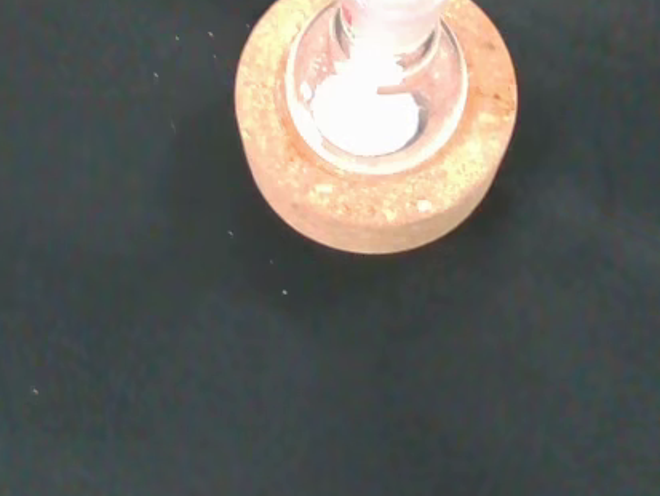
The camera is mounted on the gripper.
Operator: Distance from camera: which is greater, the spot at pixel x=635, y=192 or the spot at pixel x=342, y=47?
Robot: The spot at pixel x=635, y=192.
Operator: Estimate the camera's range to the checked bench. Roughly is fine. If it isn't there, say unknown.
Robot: unknown
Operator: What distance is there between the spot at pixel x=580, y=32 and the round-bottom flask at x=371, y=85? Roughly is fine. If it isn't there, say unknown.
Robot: Roughly 94 mm.
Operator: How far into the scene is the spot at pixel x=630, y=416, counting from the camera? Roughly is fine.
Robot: Roughly 276 mm.
